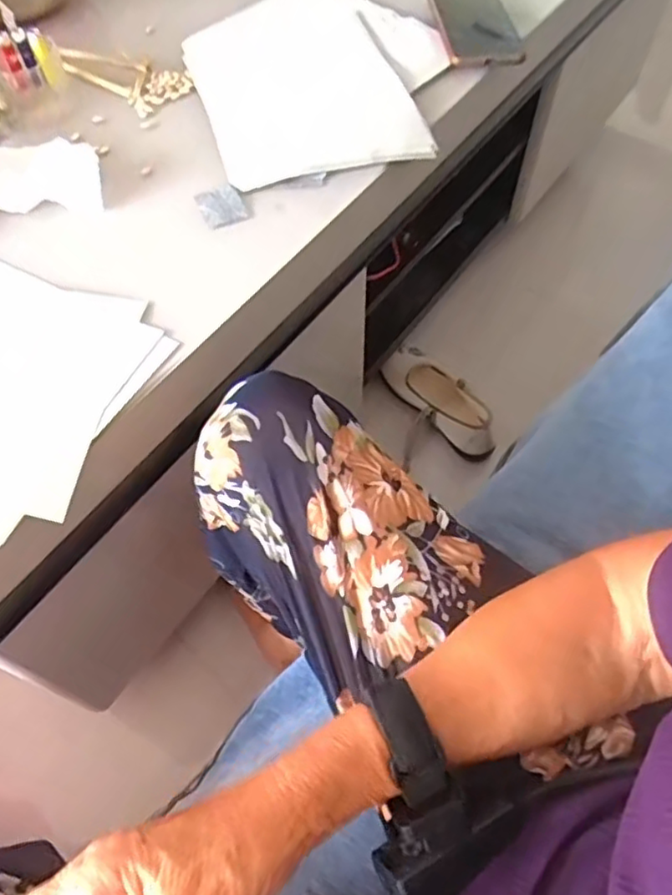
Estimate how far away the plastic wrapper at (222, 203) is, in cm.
55.4
